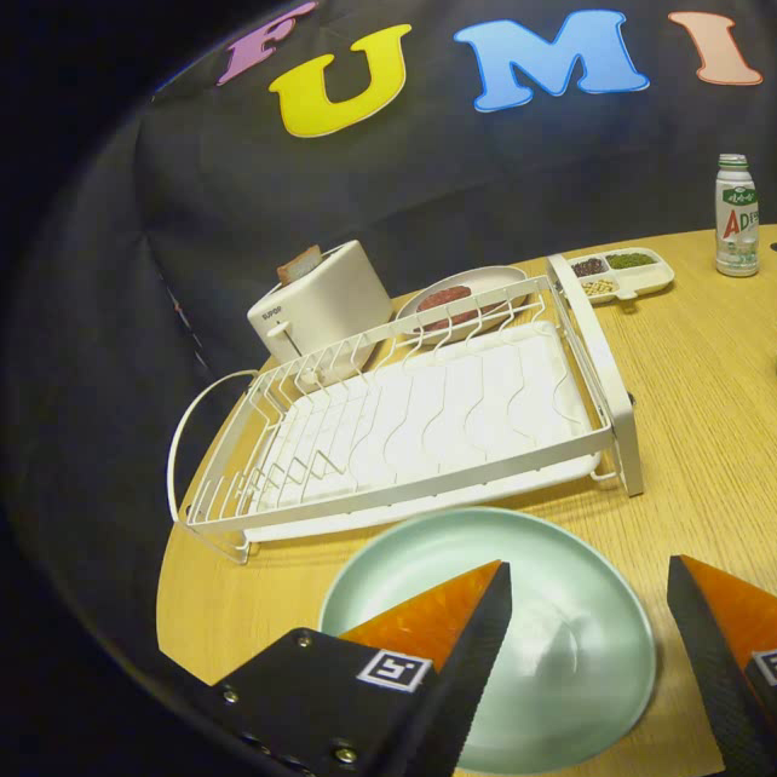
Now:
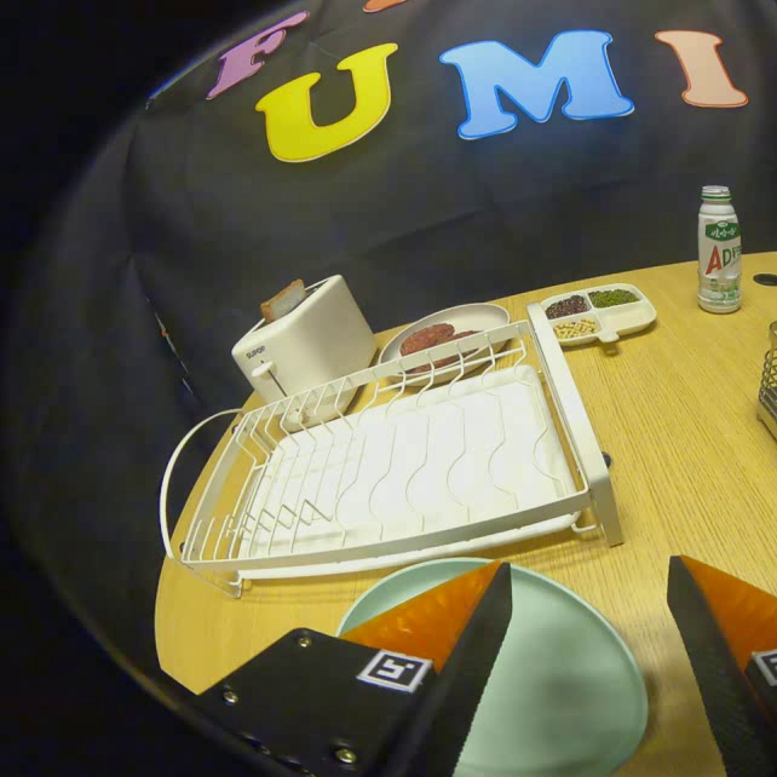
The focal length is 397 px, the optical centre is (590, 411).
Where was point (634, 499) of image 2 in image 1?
[654, 447]
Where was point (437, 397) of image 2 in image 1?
[454, 352]
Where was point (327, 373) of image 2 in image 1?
[343, 332]
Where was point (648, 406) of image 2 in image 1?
[667, 361]
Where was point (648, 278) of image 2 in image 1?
[665, 244]
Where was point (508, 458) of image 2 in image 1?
[527, 402]
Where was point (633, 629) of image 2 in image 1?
[649, 588]
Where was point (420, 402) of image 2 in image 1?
[437, 357]
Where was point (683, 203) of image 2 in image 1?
[699, 175]
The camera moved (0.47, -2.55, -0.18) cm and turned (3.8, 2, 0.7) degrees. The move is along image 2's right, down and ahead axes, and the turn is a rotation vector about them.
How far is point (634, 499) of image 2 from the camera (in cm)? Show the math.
In image 1: (654, 447)
Lens distortion: too large to triangulate
Estimated depth ~ 29.0 cm
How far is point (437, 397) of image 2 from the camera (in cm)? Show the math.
In image 1: (454, 352)
Lens distortion: too large to triangulate
Estimated depth ~ 43.6 cm
